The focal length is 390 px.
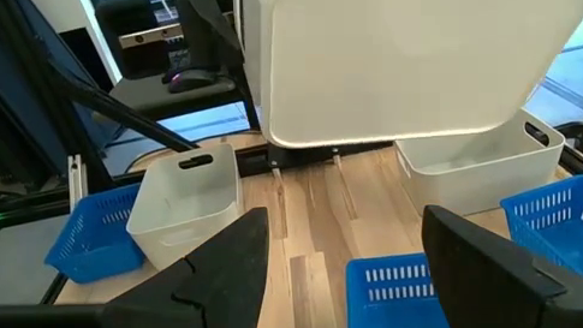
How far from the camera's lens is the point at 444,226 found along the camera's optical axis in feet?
0.293

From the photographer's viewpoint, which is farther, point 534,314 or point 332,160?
point 332,160

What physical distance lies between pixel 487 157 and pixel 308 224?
0.297 meters

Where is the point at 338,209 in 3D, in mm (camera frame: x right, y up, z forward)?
(69, -66, 565)

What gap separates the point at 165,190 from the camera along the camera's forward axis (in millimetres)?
628

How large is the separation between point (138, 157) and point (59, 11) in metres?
2.893

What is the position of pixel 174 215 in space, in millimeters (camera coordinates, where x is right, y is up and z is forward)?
(-185, -82, 634)

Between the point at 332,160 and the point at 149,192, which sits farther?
the point at 332,160

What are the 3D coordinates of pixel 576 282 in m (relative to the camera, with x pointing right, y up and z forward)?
(0.047, -0.020, 0.061)

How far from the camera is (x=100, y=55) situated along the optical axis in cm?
319.8

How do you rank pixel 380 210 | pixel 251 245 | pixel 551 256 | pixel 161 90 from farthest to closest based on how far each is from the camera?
pixel 161 90
pixel 380 210
pixel 551 256
pixel 251 245

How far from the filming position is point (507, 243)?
0.255ft

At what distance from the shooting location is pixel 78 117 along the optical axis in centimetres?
63.2

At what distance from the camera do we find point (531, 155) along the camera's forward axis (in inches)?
17.51

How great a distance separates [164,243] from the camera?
0.490m

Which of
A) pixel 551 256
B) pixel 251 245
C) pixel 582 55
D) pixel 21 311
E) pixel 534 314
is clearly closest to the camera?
pixel 21 311

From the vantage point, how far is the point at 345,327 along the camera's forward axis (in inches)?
15.81

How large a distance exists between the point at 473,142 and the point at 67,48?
3.281m

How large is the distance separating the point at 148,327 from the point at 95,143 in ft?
2.331

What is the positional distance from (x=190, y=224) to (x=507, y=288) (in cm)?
44.5

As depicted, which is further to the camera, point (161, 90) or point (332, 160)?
point (161, 90)

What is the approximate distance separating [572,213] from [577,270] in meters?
0.087

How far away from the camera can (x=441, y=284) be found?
9.1cm
